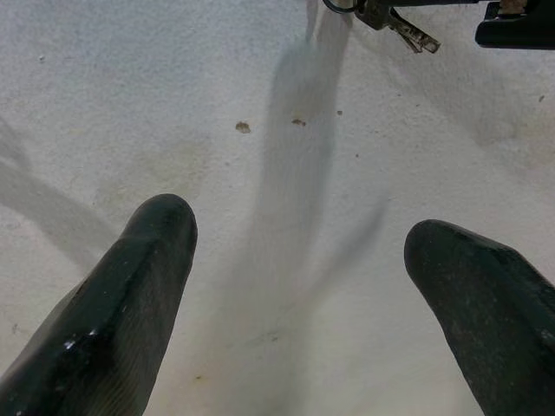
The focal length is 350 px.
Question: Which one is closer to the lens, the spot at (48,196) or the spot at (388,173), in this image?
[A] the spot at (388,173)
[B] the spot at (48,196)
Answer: [B] the spot at (48,196)

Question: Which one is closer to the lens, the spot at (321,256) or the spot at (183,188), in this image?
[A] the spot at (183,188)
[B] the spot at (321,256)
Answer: [A] the spot at (183,188)

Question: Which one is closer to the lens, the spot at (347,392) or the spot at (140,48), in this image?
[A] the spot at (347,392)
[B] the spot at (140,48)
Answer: [B] the spot at (140,48)

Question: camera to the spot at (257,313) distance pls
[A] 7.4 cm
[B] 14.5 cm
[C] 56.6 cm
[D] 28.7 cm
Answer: [D] 28.7 cm

